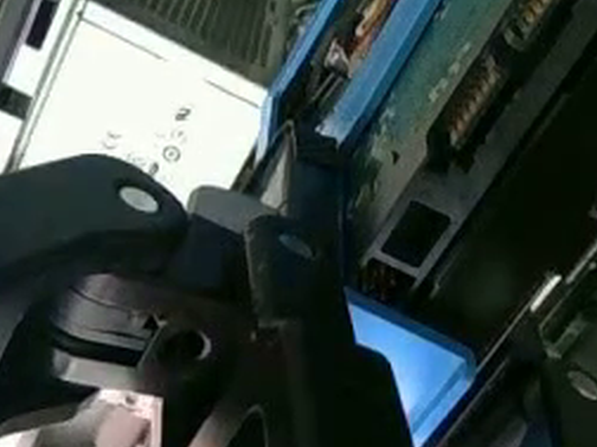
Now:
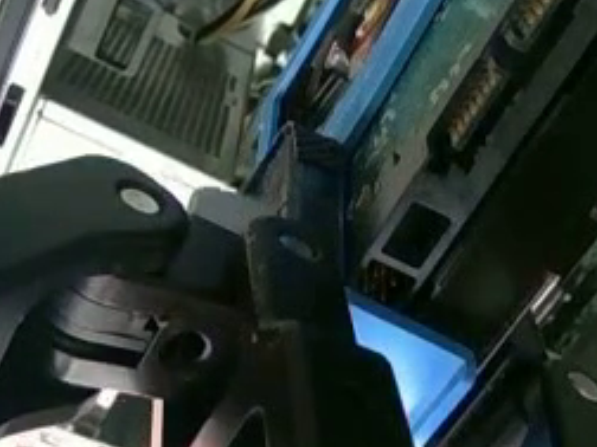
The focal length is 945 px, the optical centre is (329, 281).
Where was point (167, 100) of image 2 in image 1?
[208, 13]
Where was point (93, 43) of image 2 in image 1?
out of view
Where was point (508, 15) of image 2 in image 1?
on the gripper
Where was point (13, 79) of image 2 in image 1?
out of view
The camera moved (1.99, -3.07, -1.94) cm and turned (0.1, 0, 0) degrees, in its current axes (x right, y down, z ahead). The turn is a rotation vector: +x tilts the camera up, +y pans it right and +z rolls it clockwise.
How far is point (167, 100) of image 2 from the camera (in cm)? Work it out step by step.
Same point in image 1: (208, 13)
Lens distortion: small
With the camera's turn undone = (208, 13) rotated by (-0.1, 0, 0) degrees = (208, 15)
Parallax in y = 15 - 100 = -85 px
Pixels from centre = 15 - 281 = -266 px
Depth = (focal length × move down - pixels from centre × move ahead) / parallax = (945 × (-3.07) - (-266) × (-1.94)) / (-85) = (-2901.15 - 516.04) / (-85) = -3417.19 / (-85) = 40.2 cm
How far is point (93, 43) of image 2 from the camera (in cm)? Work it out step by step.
Same point in image 1: out of view, so can't triangulate
Depth ≈ 33.7 cm
